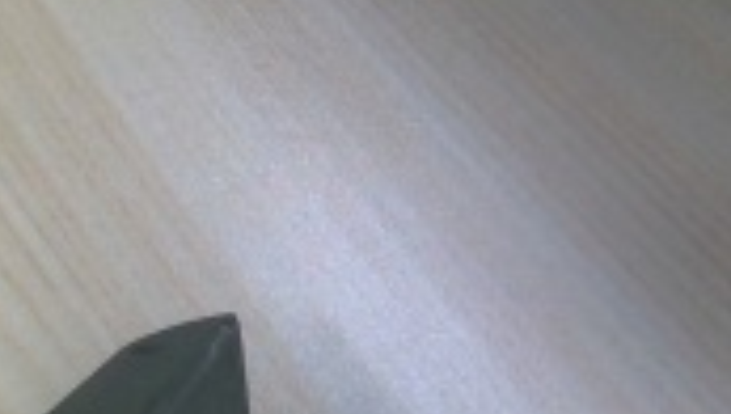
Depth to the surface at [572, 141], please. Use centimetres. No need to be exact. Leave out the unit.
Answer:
13
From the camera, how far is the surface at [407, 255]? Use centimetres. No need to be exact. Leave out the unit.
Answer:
12
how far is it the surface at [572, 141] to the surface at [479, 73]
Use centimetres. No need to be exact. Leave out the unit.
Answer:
2
